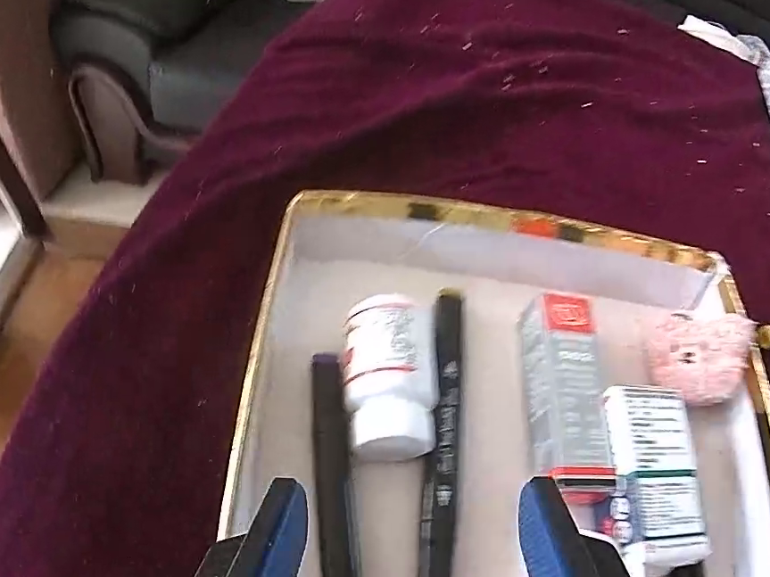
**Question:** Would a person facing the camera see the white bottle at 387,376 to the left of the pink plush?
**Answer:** no

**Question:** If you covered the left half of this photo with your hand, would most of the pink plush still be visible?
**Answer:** yes

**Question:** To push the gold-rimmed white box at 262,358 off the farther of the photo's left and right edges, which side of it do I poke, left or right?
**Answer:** left

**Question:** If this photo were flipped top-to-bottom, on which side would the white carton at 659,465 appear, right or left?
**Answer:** right

